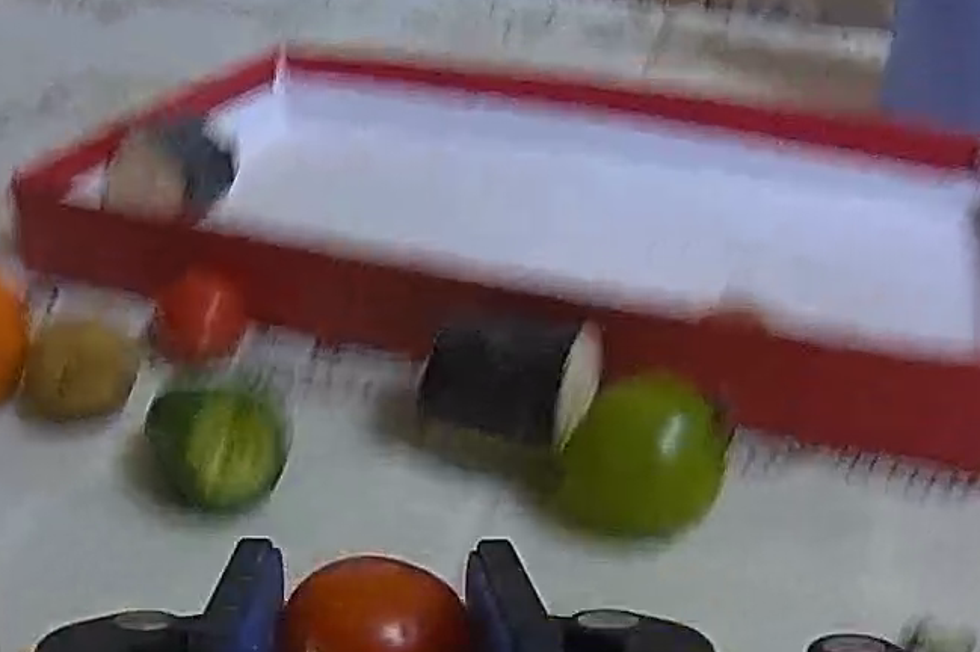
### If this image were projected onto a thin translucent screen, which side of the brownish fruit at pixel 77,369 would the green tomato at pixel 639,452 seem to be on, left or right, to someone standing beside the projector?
right

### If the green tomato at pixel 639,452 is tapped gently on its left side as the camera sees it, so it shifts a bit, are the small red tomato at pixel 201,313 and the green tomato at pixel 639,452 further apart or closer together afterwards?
further apart

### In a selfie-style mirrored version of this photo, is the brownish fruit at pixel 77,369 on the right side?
yes

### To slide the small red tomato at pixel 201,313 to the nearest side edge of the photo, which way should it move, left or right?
left

